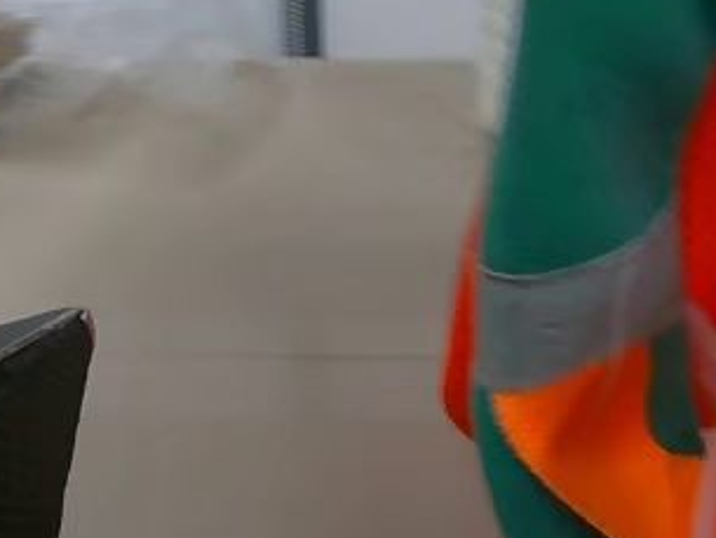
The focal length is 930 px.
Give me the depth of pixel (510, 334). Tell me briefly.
13 cm from the camera.
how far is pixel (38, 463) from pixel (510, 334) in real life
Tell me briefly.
Somewhere around 7 cm.
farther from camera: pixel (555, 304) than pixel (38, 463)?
yes
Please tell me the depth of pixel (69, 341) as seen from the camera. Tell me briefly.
It's about 9 cm away.
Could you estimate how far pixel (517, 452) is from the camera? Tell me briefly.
14 cm.
